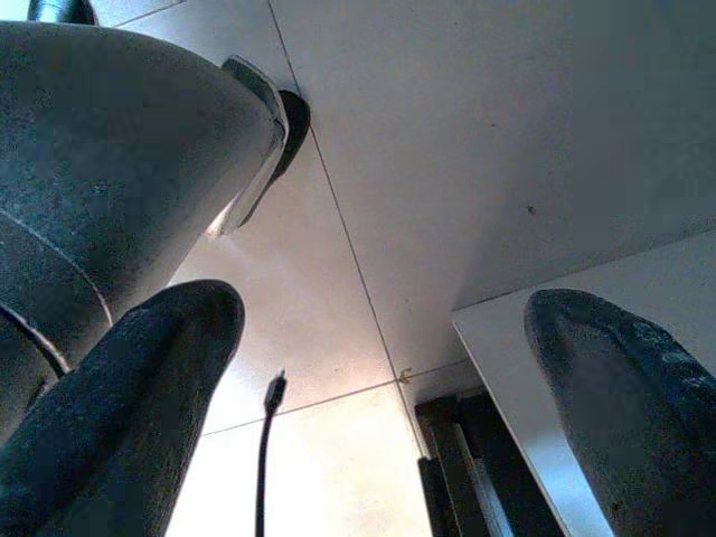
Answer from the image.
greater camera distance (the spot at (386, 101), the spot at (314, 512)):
spot at (314, 512)
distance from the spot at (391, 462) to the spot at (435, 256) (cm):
37.2
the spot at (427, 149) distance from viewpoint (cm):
58.7
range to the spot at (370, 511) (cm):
80.0
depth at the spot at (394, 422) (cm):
74.3
